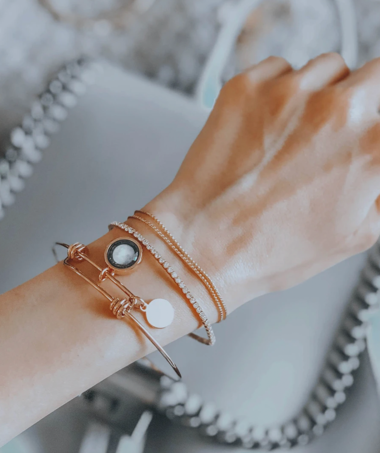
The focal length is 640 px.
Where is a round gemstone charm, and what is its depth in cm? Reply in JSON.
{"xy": [123, 254], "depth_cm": 23.6}
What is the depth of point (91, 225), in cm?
30.1
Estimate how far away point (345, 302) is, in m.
0.301
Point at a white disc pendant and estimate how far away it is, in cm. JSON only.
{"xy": [159, 313], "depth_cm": 23.4}
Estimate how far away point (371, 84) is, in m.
0.268
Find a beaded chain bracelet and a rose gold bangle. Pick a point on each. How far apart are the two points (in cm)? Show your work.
Beaded chain bracelet: pixel (176, 281), depth ~ 23.9 cm
Rose gold bangle: pixel (114, 302), depth ~ 22.7 cm
Gap in the image plane ~ 2.2 cm
Depth gap = 23.9 - 22.7 = 1.2 cm
Total distance = sqrt(gap in the image plane**2 + depth gap**2) = sqrt(2.2**2 + 1.2**2) = 2.5 cm
